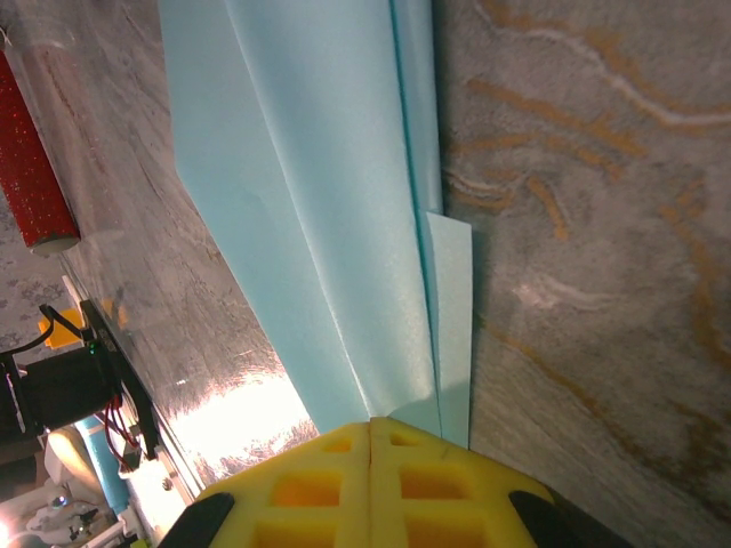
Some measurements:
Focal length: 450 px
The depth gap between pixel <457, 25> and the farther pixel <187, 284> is 5 in.
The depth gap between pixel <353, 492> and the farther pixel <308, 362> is 2 in.
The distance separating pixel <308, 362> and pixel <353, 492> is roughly 2 in.
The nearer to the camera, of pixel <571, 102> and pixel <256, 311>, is pixel <571, 102>.
